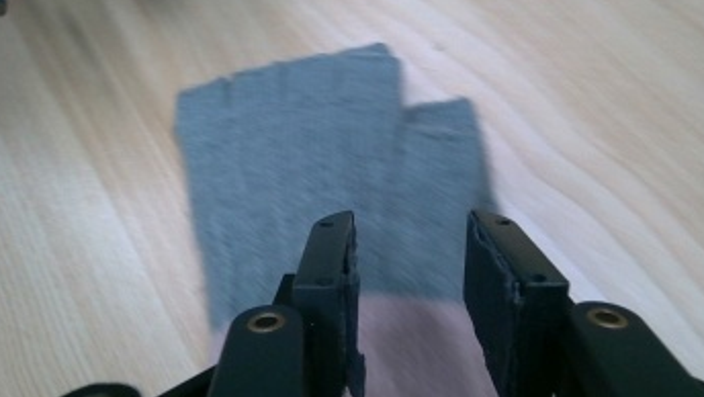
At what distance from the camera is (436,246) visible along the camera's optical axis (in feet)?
0.539

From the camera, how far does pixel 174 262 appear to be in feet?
0.552

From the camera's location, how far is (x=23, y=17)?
0.216m

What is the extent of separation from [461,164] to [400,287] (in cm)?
5.5

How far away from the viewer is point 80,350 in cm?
15.9

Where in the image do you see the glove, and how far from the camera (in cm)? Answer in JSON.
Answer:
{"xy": [320, 177], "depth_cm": 17.7}

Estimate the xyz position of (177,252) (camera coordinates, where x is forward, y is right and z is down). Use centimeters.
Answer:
(17.0, -6.5, 2.1)

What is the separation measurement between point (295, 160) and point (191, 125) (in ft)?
0.155

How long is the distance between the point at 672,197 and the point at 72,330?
22.9cm

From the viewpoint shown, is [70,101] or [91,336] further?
[70,101]

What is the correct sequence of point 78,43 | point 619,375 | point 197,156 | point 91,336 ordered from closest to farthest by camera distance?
point 619,375, point 91,336, point 197,156, point 78,43

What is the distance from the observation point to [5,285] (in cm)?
16.9

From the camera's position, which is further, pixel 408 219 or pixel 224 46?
pixel 224 46

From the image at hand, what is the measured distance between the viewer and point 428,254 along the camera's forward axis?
0.536ft

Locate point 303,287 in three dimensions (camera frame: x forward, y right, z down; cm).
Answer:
(7.2, -0.8, 1.4)

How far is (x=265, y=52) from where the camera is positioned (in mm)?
200

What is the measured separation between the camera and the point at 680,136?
0.174m

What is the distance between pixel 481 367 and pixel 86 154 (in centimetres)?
17.5
